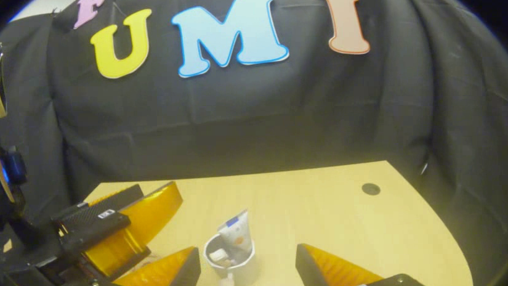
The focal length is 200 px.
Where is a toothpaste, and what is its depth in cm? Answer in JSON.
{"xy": [233, 232], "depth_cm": 21.9}
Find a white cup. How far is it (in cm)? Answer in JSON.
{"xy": [244, 272], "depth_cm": 24.0}
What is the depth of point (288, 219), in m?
0.412
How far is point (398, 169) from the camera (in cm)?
60.4
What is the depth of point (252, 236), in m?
0.378
